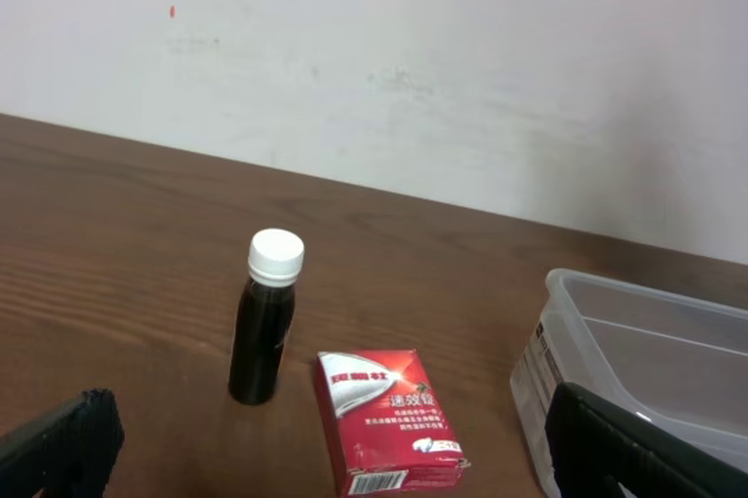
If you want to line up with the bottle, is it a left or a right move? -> left
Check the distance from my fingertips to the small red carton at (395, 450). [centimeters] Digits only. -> 17.1
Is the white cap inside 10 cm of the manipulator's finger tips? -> No
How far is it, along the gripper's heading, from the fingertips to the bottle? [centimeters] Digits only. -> 13.9
